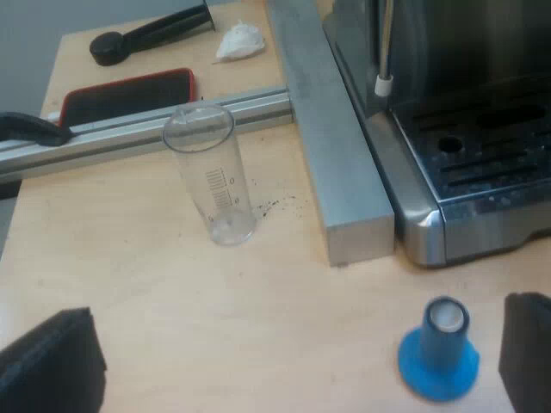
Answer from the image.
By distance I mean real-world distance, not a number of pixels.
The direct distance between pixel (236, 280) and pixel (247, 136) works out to 17.6 cm.
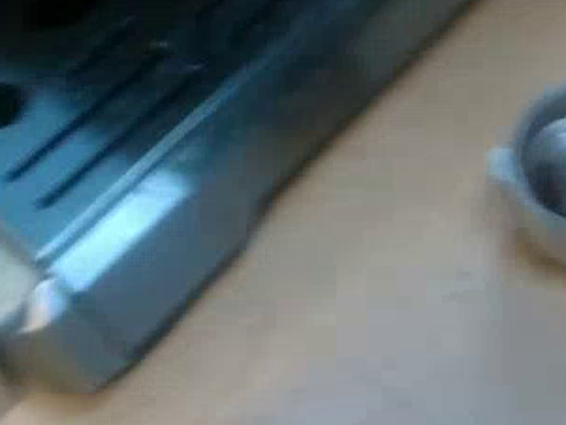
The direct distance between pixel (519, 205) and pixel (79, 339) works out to 14.5 cm.
